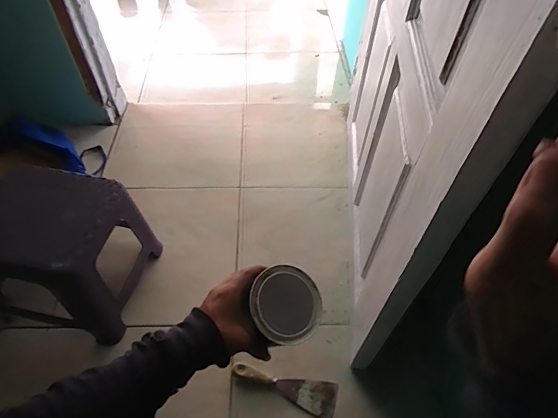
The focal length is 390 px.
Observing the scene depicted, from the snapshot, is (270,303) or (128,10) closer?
(270,303)

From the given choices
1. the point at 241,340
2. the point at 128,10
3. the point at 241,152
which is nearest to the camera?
the point at 241,340

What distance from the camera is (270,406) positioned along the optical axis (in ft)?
2.491

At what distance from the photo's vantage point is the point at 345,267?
944 millimetres

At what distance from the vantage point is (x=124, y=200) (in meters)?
0.775

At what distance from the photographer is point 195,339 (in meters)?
0.440

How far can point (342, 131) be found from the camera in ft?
4.078

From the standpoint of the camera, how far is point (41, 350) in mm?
894

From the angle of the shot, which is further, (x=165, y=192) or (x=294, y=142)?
(x=294, y=142)

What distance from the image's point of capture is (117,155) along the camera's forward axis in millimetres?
1192

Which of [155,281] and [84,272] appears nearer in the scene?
[84,272]

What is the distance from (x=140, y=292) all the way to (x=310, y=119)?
75.0 cm

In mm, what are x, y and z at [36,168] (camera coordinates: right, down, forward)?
(-494, -82, 785)

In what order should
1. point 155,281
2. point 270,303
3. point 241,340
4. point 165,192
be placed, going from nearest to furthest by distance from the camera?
point 241,340, point 270,303, point 155,281, point 165,192

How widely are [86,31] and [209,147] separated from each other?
46.5cm

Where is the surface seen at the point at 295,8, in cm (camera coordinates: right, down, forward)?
(10.0, -122.6, 239.8)

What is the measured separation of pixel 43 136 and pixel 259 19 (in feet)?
4.227

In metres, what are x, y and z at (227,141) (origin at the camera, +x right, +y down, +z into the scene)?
(-0.160, -0.212, 1.224)

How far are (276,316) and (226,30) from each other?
1613 mm

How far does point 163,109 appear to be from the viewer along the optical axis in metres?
1.351

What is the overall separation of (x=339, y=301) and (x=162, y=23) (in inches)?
64.78

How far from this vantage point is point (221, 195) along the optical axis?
1081 millimetres

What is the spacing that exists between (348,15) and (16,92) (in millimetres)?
1285
